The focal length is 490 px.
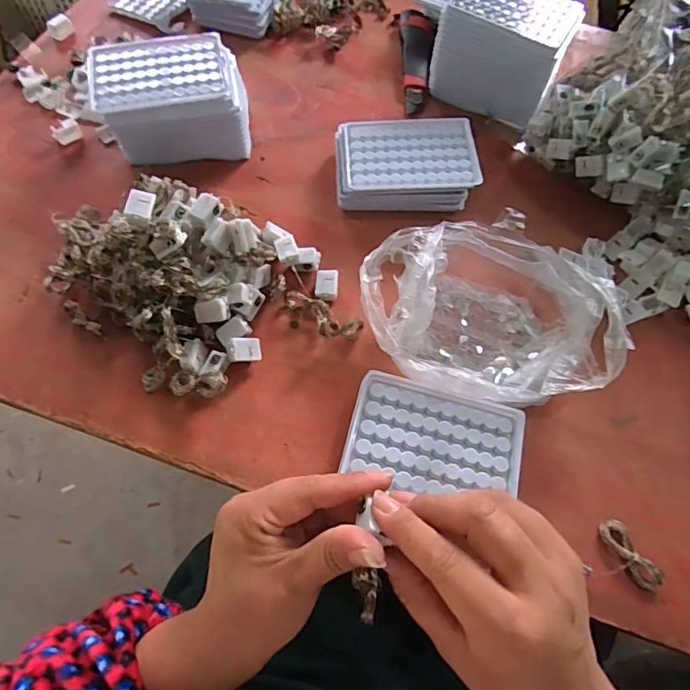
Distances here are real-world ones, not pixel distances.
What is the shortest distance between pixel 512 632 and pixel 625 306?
1.181 ft

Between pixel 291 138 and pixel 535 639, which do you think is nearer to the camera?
pixel 535 639

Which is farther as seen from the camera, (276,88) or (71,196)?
(276,88)

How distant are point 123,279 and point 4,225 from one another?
0.189 metres

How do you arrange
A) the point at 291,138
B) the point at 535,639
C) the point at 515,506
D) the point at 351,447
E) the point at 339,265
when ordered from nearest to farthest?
1. the point at 535,639
2. the point at 515,506
3. the point at 351,447
4. the point at 339,265
5. the point at 291,138

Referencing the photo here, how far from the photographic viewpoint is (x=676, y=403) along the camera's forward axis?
0.430 meters

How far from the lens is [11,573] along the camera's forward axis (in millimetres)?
807

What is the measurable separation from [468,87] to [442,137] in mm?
107

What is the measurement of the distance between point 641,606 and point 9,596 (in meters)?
0.902

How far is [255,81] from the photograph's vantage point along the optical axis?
0.578m

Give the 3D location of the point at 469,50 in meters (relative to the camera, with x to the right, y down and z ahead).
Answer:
(0.134, -0.316, 0.524)

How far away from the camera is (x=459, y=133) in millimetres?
502

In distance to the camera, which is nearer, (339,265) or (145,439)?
(145,439)

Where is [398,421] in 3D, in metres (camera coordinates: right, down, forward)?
(0.042, 0.060, 0.385)

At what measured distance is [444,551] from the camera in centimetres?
22.3

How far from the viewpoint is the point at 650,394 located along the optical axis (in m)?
0.433

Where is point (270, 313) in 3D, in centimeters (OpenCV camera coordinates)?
(-6.8, -2.8, 44.3)

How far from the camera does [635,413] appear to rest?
1.392ft

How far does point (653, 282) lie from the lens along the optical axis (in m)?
0.472

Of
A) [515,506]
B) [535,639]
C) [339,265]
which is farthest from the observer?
[339,265]

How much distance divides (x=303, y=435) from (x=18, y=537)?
0.721 meters

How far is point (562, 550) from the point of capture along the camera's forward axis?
23.7 cm

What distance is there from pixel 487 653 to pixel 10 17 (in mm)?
1455
